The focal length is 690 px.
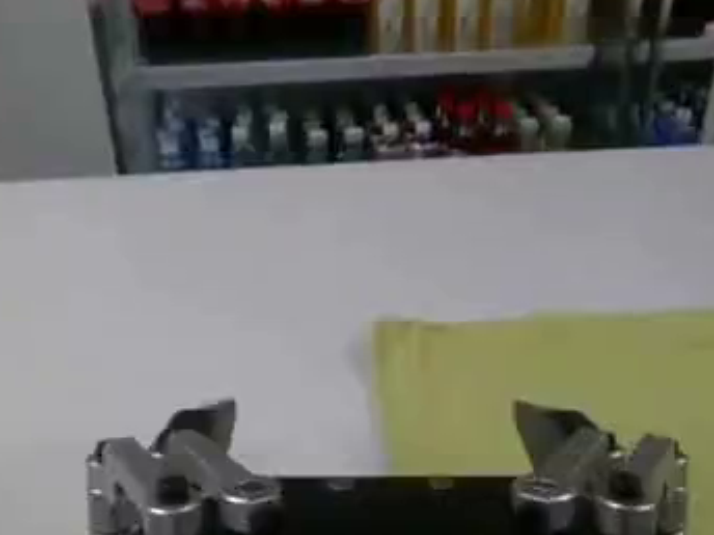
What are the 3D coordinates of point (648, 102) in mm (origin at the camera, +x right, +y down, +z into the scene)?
(546, -310, 1291)

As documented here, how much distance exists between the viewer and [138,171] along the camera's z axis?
128.9 cm

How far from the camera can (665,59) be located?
133.9cm

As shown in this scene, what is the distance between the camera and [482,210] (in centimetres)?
55.0

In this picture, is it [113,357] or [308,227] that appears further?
[308,227]

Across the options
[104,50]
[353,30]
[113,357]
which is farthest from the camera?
[353,30]

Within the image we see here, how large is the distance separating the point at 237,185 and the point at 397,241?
174 mm

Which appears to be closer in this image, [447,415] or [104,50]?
[447,415]

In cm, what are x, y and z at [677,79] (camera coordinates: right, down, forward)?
(69.1, -40.6, 148.3)

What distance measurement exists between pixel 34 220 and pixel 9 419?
0.817ft

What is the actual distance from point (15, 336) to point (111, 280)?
7.4 cm

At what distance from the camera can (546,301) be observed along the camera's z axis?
0.43m

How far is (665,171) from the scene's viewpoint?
61.7 cm

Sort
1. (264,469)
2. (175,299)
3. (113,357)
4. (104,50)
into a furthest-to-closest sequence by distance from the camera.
(104,50) > (175,299) > (113,357) > (264,469)

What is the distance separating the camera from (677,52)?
4.352 feet

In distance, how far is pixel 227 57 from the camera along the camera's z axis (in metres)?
1.25

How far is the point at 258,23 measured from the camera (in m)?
1.26

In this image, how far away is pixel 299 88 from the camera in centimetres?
151.5

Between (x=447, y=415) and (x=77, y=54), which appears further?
(x=77, y=54)

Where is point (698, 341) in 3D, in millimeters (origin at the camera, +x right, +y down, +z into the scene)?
(190, 41, 387)

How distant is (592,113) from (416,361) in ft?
3.82

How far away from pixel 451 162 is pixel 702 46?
94.9 centimetres

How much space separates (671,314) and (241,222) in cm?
31.2
